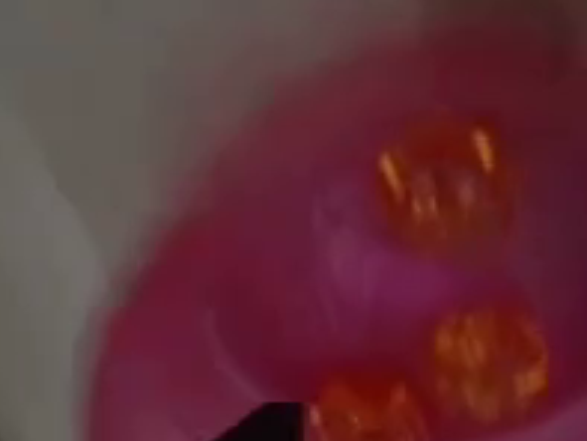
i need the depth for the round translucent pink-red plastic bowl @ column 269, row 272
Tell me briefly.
It's 179 millimeters away.
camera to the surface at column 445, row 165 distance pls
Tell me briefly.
The camera is 166 millimeters from the surface at column 445, row 165.
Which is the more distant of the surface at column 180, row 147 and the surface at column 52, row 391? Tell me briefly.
Probably the surface at column 52, row 391.
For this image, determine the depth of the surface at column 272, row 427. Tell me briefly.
The depth is 98 millimeters.
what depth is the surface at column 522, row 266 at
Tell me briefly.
I'd estimate 175 millimeters.
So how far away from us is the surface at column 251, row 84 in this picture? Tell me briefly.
The depth is 164 millimeters.
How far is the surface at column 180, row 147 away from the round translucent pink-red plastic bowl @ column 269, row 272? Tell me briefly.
Close to 28 millimeters.
